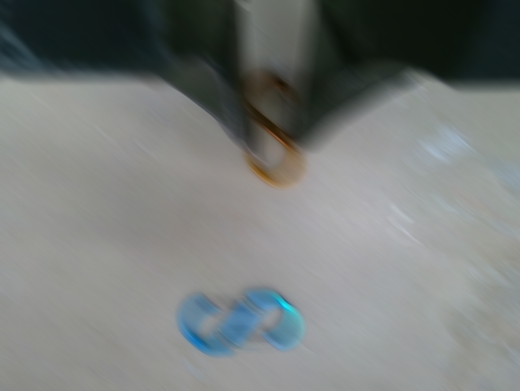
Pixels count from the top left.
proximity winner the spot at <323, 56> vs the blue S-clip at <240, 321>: the spot at <323, 56>
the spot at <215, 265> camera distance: 15cm
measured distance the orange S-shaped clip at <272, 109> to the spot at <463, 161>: 9cm
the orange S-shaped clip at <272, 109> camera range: 15cm
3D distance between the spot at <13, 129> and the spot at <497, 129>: 24cm
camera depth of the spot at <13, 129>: 16cm
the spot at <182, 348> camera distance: 15cm
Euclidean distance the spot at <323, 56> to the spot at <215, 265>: 10cm
